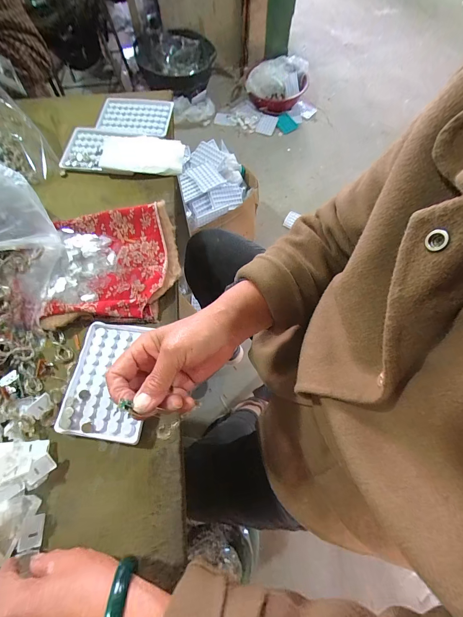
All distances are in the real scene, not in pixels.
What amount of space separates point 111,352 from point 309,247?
270 mm

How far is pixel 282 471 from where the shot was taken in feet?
1.338

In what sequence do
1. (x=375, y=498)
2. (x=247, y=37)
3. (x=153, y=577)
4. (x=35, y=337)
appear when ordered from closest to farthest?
(x=375, y=498), (x=153, y=577), (x=35, y=337), (x=247, y=37)

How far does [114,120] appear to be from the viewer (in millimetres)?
500

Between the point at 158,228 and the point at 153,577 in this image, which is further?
the point at 158,228

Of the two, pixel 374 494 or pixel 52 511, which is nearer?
pixel 374 494

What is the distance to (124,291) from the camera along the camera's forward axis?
1.204 ft

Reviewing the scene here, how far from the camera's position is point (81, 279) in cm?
36.9

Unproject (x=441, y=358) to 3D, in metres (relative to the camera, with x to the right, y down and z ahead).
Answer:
(0.123, 0.029, 0.162)

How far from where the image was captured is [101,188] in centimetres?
44.4

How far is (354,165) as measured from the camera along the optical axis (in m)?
1.464

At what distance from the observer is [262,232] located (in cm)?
131.3

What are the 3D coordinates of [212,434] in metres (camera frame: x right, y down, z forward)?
(-0.044, 0.295, 0.650)

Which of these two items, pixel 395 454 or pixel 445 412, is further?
pixel 395 454

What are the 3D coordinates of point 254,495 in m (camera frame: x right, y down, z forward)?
(0.042, 0.339, 0.504)

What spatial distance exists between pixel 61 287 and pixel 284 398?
1.079ft

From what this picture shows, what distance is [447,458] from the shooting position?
167mm

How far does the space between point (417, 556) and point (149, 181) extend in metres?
0.521

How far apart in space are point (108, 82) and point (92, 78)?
98 millimetres

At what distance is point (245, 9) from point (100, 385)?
1.583 m

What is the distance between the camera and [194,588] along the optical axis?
20.3 cm

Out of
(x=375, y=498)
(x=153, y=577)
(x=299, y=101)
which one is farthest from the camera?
(x=299, y=101)

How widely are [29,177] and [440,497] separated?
2.084 feet
